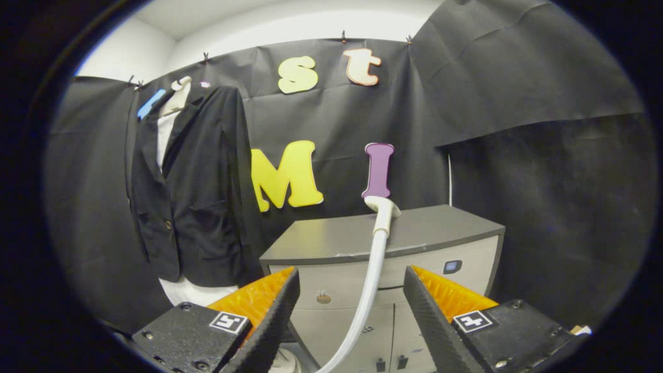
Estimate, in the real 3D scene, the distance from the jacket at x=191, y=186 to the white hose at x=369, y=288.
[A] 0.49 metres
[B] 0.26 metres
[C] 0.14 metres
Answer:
[A] 0.49 metres
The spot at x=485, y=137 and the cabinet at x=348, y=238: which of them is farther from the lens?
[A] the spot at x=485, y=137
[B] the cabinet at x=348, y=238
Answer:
[A] the spot at x=485, y=137
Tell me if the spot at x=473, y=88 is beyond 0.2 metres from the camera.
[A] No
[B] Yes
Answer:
[B] Yes
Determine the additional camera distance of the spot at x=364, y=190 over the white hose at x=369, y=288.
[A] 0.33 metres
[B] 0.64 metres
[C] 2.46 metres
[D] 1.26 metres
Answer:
[B] 0.64 metres
